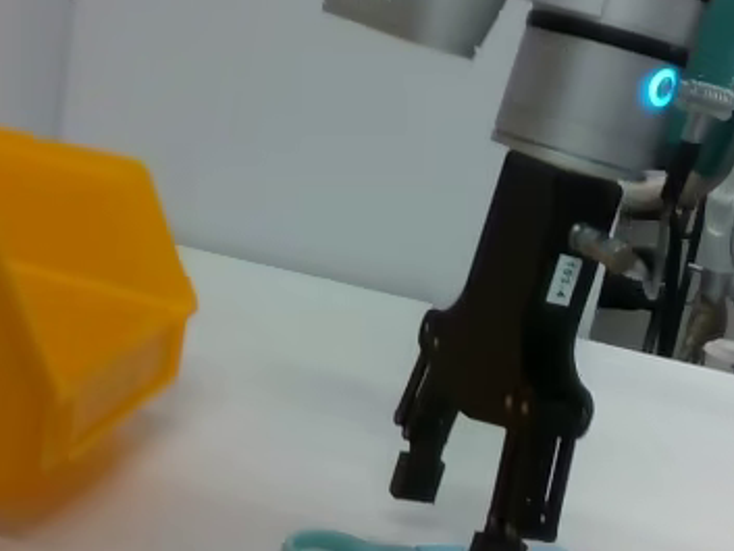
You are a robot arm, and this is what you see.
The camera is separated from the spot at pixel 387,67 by 854 mm.
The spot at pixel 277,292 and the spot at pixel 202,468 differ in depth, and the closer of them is the spot at pixel 202,468.
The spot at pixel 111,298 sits 572 mm from the camera.
